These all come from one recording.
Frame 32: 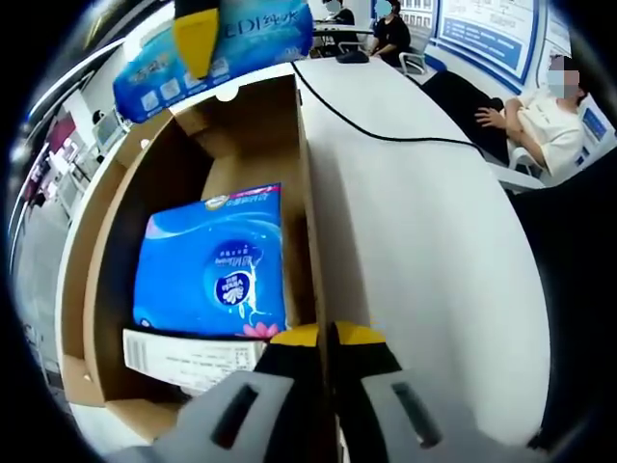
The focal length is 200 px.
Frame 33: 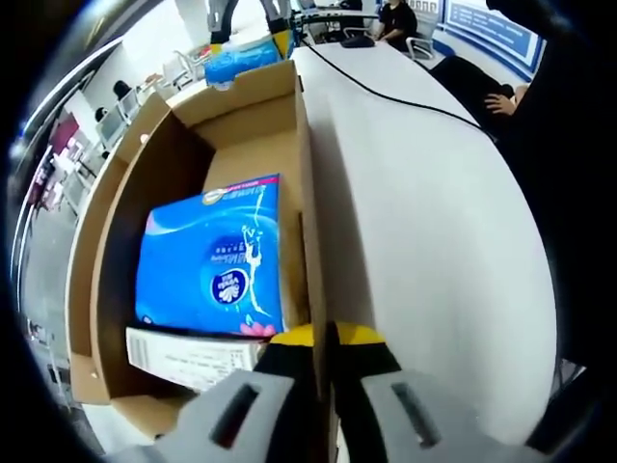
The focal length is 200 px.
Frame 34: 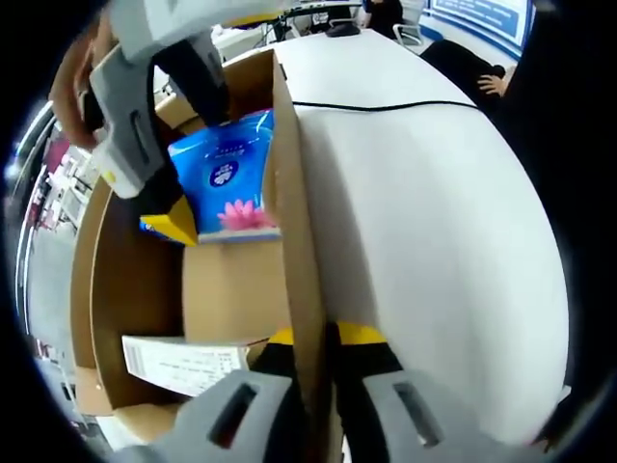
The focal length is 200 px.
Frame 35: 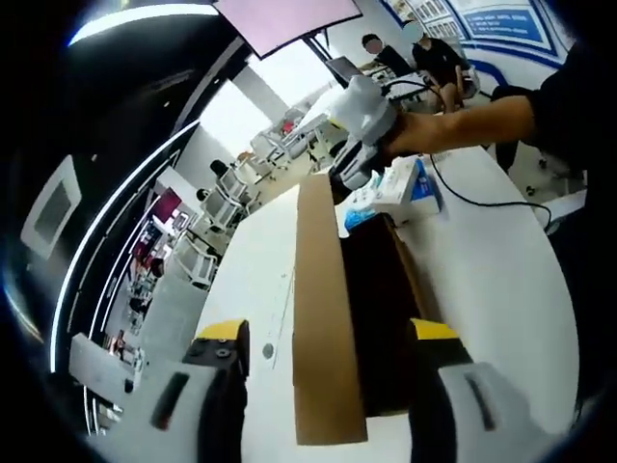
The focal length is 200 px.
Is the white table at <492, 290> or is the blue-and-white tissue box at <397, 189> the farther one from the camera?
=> the blue-and-white tissue box
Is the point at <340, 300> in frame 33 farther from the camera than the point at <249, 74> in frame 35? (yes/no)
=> no
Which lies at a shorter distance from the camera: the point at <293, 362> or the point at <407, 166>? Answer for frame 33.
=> the point at <293, 362>
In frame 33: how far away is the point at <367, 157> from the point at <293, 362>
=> 19.2 cm
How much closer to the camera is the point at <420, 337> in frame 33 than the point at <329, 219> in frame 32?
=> 6.1 cm
